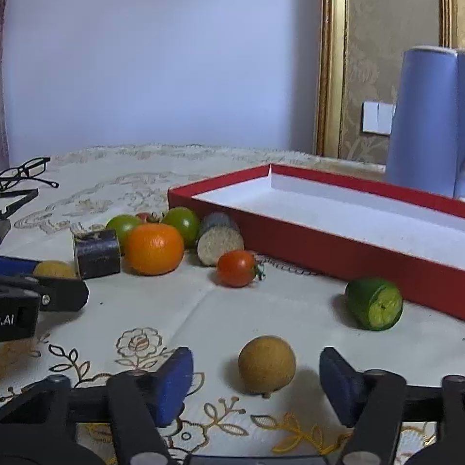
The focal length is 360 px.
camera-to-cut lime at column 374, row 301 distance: 20 cm
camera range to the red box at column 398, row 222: 38 cm
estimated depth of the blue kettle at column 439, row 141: 43 cm
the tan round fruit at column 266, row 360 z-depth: 15 cm
